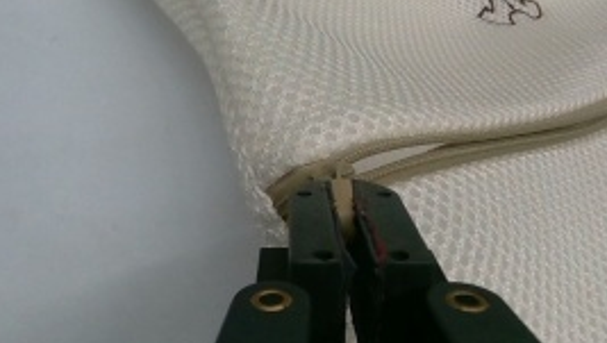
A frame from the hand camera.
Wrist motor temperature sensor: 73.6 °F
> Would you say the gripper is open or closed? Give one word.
Closed
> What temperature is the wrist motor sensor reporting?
73.6 °F
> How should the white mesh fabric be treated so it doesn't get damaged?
Gently, without snagging the mesh
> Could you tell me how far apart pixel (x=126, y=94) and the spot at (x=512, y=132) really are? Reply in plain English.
Pixel (x=126, y=94) and the spot at (x=512, y=132) sit about 0.148 m from each other.
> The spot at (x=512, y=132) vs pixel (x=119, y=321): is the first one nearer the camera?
No.
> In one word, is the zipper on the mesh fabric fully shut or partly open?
Open
